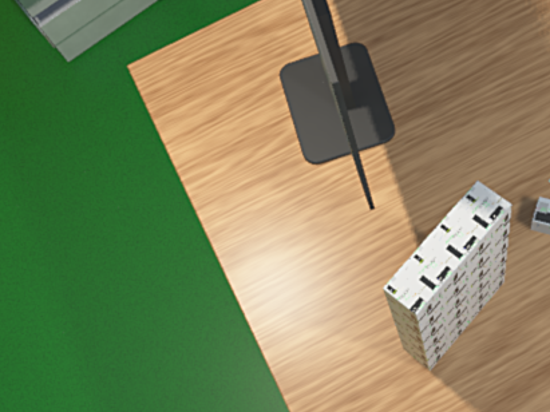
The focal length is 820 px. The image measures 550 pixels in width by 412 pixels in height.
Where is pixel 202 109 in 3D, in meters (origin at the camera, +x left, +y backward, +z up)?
(0.131, -1.538, 0.178)

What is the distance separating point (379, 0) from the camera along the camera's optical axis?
155.2cm

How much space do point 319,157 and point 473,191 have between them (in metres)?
0.452

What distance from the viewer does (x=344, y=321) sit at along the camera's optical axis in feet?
4.294

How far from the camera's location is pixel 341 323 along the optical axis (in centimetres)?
130.9

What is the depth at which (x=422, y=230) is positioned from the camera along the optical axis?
134.2 cm

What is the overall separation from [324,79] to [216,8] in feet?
3.848

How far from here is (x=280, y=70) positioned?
1526 mm

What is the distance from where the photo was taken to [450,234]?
100.4 cm

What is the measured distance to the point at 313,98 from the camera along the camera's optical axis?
1.483 m

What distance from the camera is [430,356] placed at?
3.869 feet

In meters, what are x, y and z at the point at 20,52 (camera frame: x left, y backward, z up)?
(0.776, -2.665, 0.470)

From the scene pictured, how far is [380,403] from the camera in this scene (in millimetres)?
1242

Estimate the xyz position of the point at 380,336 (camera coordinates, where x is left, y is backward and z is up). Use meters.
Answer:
(-0.167, -1.285, -0.208)
